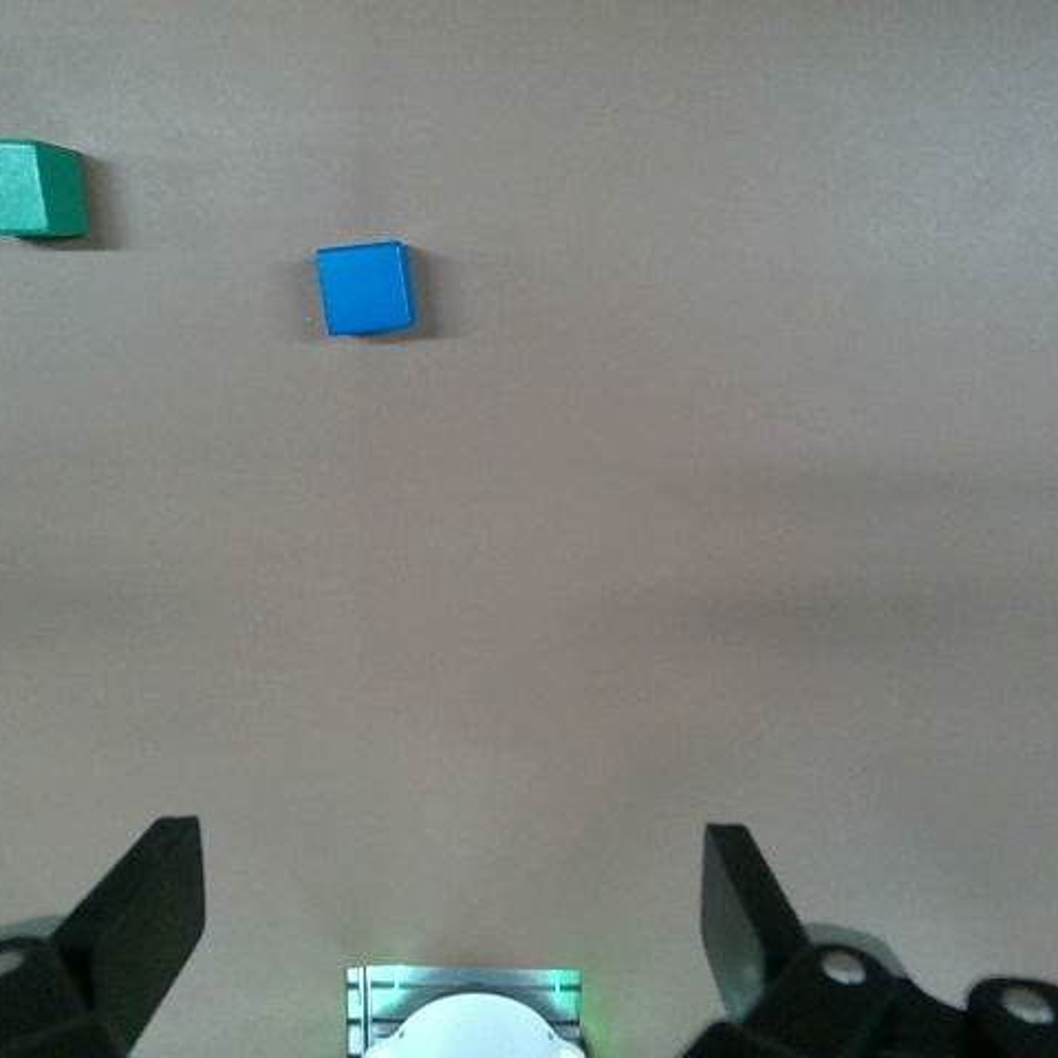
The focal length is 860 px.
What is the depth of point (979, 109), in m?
0.518
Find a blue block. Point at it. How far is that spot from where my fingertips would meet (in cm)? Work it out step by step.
Where the fingertips would meet: at (462, 843), depth ≈ 16.4 cm
Blue block: at (369, 298), depth ≈ 48.8 cm
Forward = object depth − fingertip depth = 48.8 − 16.4 = 32.4 cm
Right of the fingertips ≈ -7.5 cm
Down from the fingertips ≈ -19.4 cm
Total distance = √(forward² + right² + down²) = √(32.4² + (-7.5)² + (-19.4)²) = 38.5 cm
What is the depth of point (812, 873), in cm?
67.5
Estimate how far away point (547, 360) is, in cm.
55.5
